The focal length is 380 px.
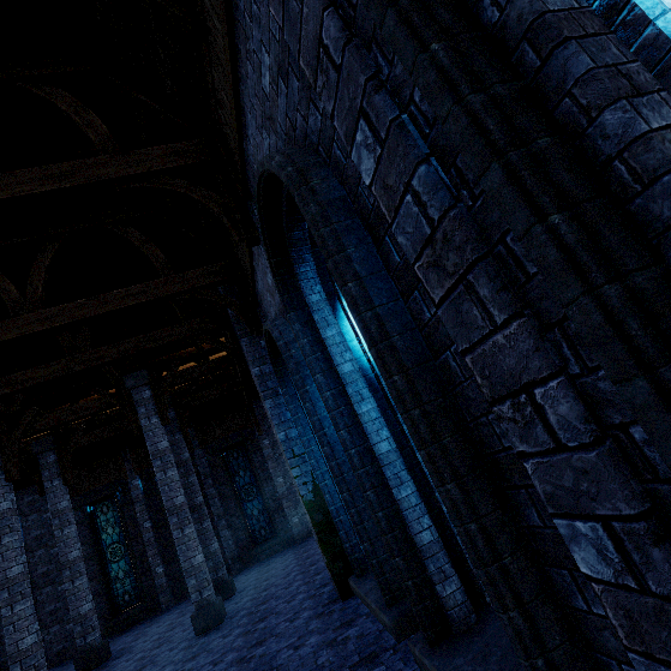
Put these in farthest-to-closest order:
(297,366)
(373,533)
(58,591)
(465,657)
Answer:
(58,591)
(297,366)
(373,533)
(465,657)

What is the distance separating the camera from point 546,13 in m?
0.99

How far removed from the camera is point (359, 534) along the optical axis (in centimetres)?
443

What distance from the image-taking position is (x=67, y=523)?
1241cm

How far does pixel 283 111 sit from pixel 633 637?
11.6ft

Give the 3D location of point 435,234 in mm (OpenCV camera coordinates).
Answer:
(419, -419, 1624)

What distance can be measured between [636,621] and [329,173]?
261 cm

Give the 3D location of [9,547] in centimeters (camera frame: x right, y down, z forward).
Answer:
(-816, 533, 949)

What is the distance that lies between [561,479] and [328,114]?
2.11 m

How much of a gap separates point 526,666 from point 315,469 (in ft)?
16.0

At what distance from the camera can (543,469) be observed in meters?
1.45

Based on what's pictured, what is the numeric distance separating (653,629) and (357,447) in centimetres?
251

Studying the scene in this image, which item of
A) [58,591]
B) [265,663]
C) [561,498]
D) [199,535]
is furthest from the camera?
[58,591]

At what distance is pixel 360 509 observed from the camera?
451cm

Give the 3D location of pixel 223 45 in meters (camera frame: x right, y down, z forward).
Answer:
(-1.02, -2.66, 3.68)

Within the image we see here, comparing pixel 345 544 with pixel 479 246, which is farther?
pixel 345 544

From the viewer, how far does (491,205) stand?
4.53 feet

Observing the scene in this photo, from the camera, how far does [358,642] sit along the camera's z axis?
5.14 meters

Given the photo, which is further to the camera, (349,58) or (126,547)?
(126,547)

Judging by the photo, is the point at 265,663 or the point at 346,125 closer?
the point at 346,125

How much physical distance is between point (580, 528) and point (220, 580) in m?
14.1

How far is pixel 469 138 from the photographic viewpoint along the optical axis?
1.01 meters

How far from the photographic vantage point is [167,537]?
16.9 meters
